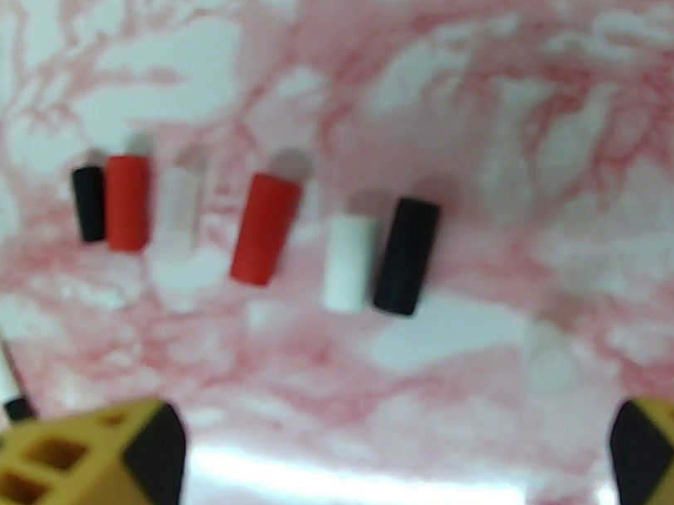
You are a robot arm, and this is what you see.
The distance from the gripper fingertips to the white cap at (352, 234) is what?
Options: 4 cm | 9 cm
9 cm
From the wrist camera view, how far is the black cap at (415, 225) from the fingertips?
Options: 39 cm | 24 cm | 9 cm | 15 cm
9 cm
